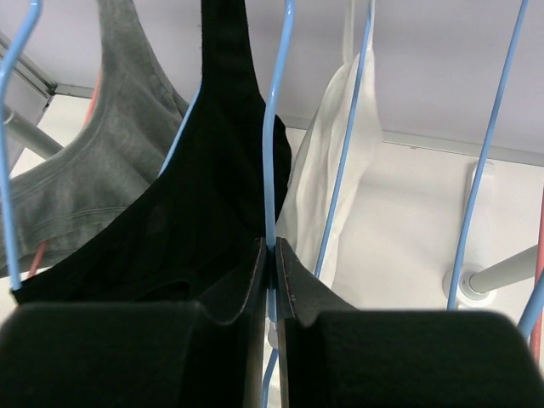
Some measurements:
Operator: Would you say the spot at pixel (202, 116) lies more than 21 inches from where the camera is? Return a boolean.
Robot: false
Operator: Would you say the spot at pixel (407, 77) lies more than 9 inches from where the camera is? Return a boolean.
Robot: true
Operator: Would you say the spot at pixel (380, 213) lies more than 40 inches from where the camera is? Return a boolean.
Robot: false
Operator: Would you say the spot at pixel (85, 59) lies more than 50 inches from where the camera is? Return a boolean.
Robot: false
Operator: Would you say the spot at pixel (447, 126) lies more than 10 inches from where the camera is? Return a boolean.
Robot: true
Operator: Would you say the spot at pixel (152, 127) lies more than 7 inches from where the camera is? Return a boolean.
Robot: true
